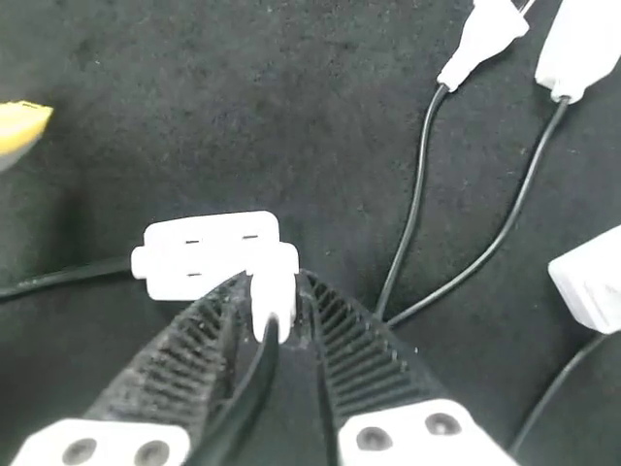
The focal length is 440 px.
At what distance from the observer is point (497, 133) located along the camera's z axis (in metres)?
0.19

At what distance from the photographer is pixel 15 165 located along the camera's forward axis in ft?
0.59

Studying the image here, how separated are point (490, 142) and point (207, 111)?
0.396ft

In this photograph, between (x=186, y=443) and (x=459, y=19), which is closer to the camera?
(x=186, y=443)

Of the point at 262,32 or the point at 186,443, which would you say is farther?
the point at 262,32

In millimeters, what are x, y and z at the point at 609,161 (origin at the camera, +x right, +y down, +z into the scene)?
(132, -28, 191)

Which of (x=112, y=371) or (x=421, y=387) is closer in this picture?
(x=421, y=387)

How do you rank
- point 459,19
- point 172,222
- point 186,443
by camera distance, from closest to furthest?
point 186,443
point 172,222
point 459,19

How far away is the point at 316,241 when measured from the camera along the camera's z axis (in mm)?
183

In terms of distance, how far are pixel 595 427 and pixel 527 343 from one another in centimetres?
4.7

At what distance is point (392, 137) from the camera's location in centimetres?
18.7

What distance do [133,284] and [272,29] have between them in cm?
12.1

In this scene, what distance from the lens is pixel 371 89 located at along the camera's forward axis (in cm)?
18.8

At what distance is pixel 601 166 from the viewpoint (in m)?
0.19

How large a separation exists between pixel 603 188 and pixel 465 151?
2.43 inches

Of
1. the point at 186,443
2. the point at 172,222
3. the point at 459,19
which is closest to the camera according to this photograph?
the point at 186,443

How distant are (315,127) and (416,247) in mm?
66

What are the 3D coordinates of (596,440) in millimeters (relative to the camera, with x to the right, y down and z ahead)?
(123, 90, 185)

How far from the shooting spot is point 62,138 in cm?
18.1

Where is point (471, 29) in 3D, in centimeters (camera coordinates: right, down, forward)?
(6.9, -8.1, 18.3)

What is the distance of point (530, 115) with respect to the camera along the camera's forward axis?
19.0cm

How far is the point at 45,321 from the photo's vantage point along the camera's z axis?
0.580ft

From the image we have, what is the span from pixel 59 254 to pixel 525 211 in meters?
0.19
